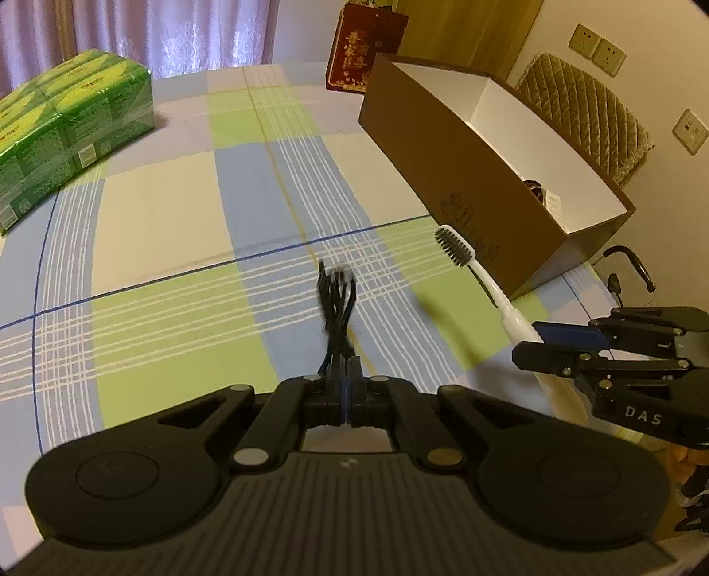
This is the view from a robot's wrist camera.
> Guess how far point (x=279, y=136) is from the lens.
Its depth is about 39.9 cm.
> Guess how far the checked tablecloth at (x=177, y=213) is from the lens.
Its depth is about 30.0 cm.
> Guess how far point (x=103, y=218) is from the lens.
Its depth is about 27.5 cm.
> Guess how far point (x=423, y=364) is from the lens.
Its depth is about 26.6 cm.
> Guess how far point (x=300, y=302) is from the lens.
Its depth is about 27.7 cm.
